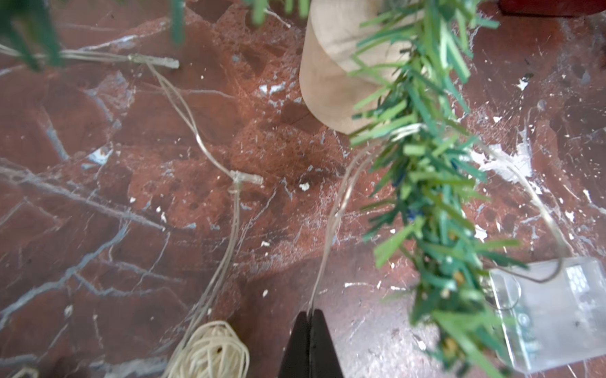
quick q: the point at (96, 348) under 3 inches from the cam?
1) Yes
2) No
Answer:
2)
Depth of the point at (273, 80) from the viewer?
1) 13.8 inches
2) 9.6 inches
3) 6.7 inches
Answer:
3)
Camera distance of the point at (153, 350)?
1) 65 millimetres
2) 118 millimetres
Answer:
2)
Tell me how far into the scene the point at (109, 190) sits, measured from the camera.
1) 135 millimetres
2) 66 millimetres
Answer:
1)
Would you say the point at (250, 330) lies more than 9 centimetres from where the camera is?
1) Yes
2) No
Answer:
1)
